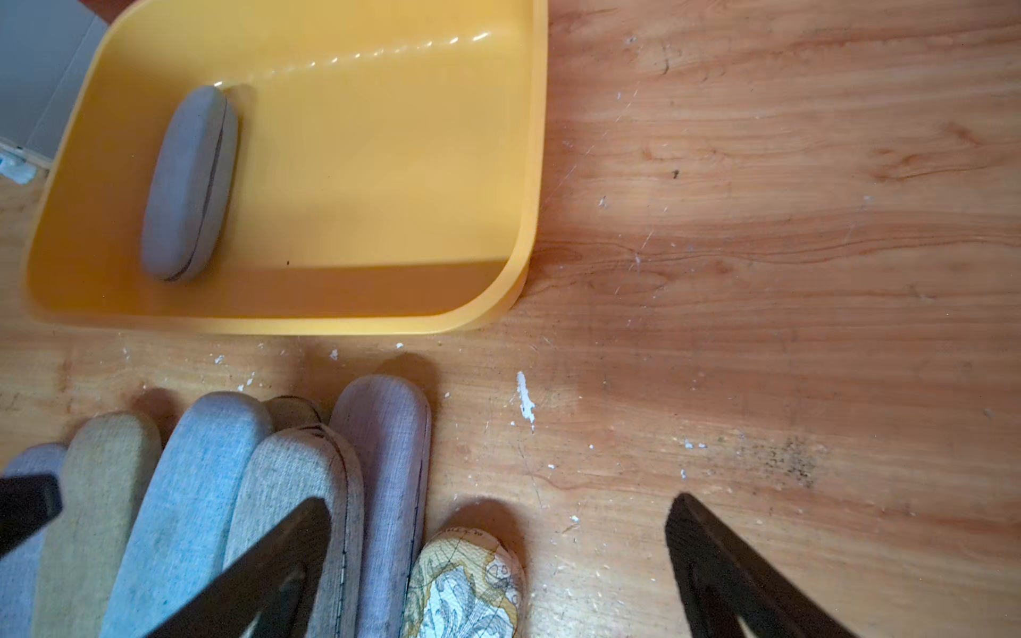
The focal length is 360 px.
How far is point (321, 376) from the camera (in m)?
0.26
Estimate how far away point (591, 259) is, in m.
0.23
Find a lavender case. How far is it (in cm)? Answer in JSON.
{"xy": [387, 469], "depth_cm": 19.5}
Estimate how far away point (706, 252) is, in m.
0.21
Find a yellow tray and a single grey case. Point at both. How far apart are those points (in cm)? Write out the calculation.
Yellow tray: at (533, 165), depth ≈ 16.4 cm
Single grey case: at (190, 182), depth ≈ 27.8 cm
Gap in the image plane ≈ 25.8 cm
Depth gap = 27.8 − 16.4 = 11.4 cm
Distance = √(gap in the image plane² + depth gap²) = √(25.8² + 11.4²) = 28.2 cm
